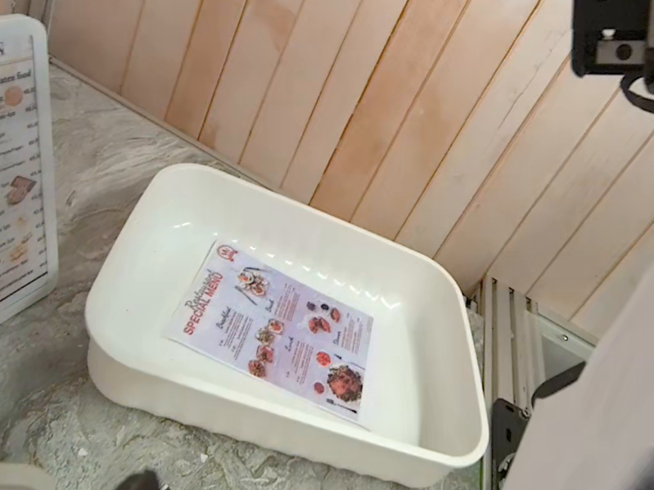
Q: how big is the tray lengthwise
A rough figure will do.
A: About 0.35m
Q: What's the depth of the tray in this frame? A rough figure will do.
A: About 0.56m
